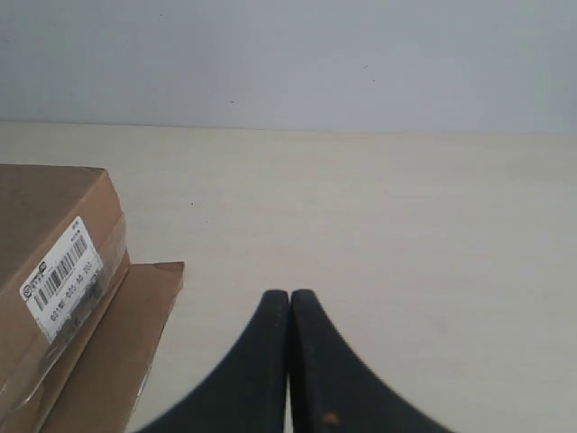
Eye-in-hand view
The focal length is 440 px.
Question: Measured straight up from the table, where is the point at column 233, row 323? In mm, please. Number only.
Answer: 0

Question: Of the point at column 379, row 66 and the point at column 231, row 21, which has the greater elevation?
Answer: point at column 231, row 21

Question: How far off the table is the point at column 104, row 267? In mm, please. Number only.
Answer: 53

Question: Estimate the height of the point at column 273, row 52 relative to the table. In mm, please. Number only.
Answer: 121

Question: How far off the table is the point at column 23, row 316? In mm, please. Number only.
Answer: 86

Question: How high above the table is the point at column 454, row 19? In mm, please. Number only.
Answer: 175

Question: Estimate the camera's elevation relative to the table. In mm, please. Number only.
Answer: 282

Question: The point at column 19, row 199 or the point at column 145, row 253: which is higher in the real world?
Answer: point at column 19, row 199

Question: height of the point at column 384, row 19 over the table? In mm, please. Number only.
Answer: 173

